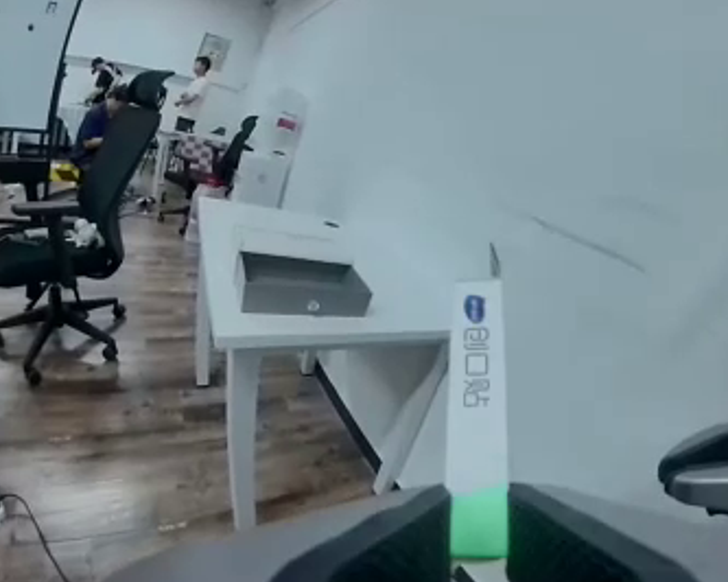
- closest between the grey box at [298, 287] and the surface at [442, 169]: The grey box at [298, 287].
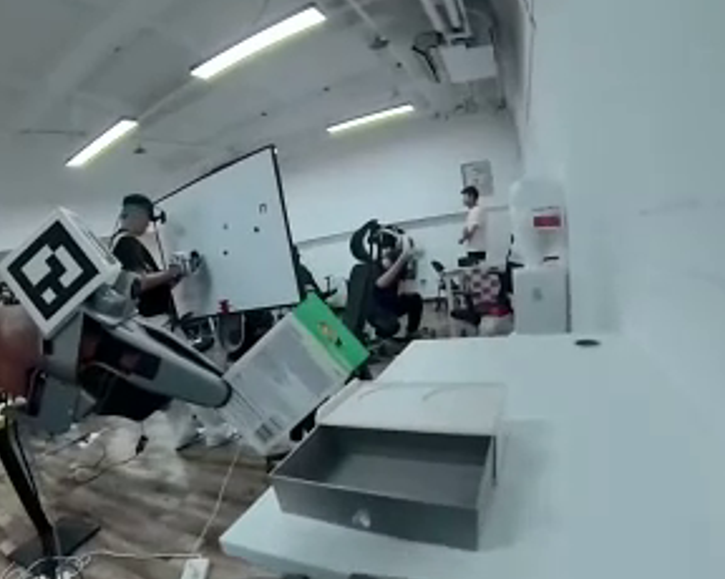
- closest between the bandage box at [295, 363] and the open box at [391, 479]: The bandage box.
